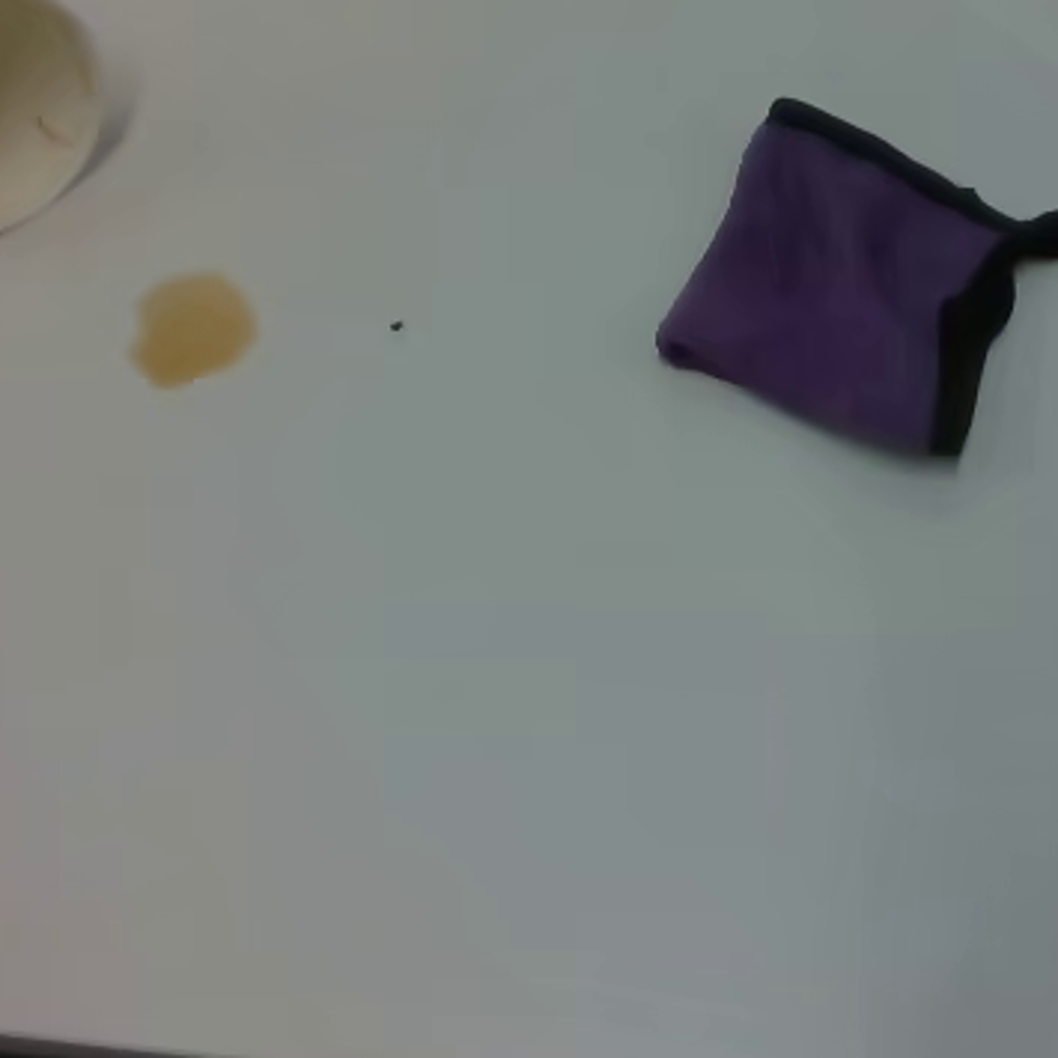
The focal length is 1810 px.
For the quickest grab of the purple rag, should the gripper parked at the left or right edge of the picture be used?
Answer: right
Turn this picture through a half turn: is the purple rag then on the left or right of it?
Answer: left
